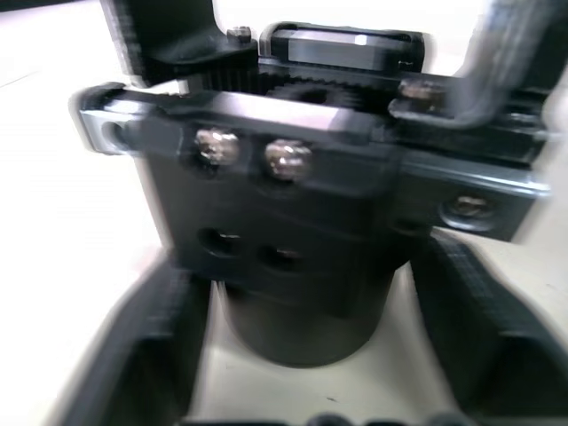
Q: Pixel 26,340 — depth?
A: The depth is 9.5 cm.
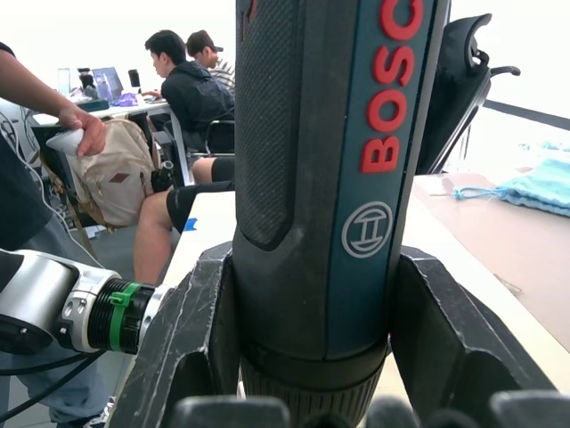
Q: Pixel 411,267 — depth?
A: The depth is 7.2 cm.
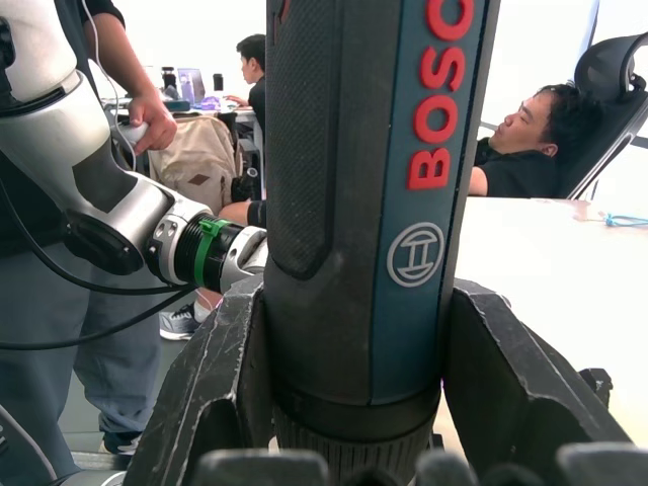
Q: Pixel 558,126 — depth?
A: The depth is 100.2 cm.
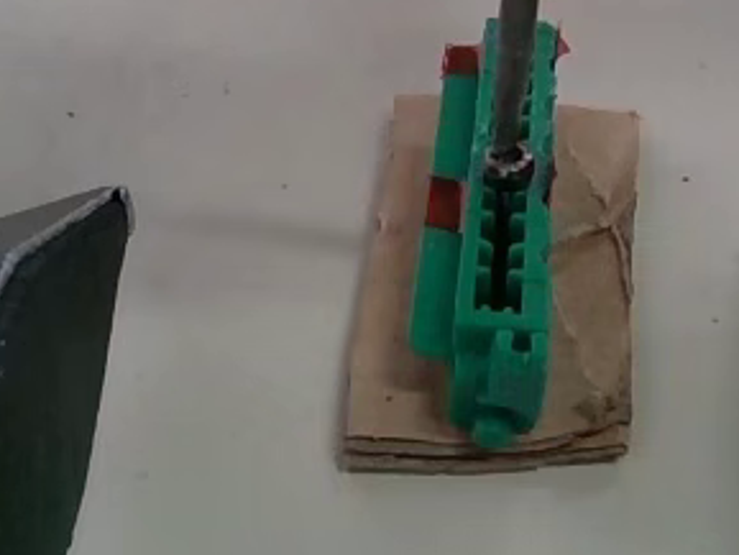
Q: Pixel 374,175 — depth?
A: The depth is 11.6 cm.
